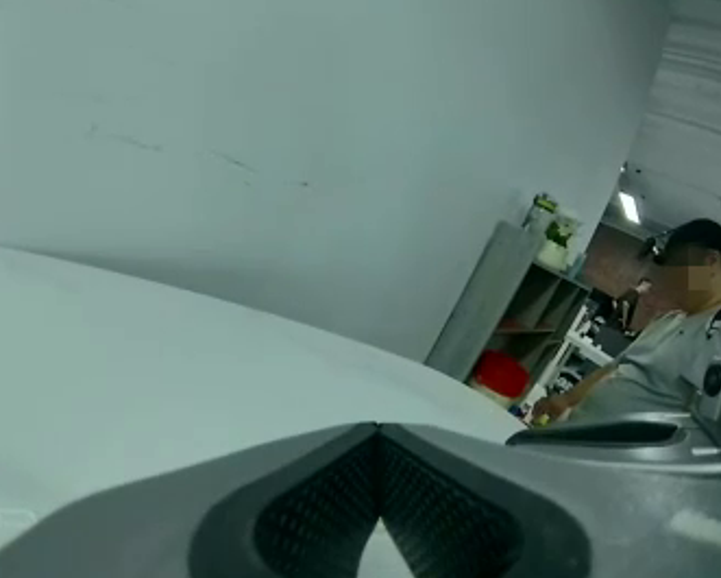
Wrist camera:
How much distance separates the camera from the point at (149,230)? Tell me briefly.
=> I'd say 0.390 meters.
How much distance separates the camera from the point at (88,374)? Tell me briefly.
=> I'd say 0.230 meters.
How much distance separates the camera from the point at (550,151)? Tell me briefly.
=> I'd say 0.849 meters.
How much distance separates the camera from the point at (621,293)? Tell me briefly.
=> I'd say 3.826 meters.
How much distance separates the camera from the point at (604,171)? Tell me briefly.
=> I'd say 1.186 meters.
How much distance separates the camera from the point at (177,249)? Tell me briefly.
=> I'd say 0.425 meters.
